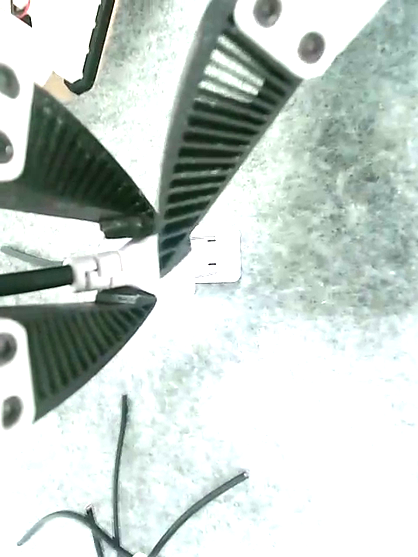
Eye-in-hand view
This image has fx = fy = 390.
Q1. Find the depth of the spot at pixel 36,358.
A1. 3.2 inches

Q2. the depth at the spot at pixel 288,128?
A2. 7.8 inches

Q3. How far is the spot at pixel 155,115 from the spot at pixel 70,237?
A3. 3.7 inches

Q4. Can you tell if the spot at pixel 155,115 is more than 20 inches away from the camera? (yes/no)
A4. no

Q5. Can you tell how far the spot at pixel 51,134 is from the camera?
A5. 3.2 inches

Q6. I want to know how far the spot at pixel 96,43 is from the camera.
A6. 9.6 inches

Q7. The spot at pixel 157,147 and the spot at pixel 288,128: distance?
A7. 3.1 inches

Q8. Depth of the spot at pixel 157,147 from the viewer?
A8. 9.1 inches

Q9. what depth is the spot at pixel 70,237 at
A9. 10.2 inches

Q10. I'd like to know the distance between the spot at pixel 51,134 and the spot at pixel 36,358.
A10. 1.8 inches

